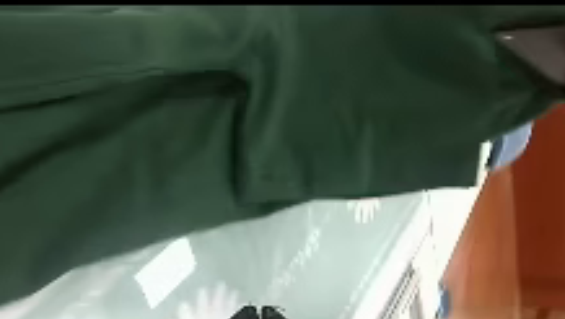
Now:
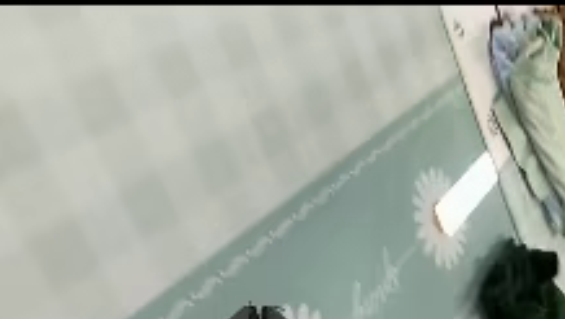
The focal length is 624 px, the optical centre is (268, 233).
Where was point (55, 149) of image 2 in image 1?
out of view
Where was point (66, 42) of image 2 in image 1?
out of view
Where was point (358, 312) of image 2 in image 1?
[273, 281]
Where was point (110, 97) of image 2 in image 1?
out of view
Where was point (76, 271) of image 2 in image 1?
out of view
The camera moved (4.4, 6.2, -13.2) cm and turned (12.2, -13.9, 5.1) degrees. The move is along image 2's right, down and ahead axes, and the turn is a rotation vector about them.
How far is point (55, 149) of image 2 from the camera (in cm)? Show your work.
Match in image 1: out of view, so can't triangulate
Estimated depth ≈ 40.8 cm
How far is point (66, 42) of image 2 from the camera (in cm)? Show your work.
Match in image 1: out of view, so can't triangulate
Estimated depth ≈ 42.3 cm
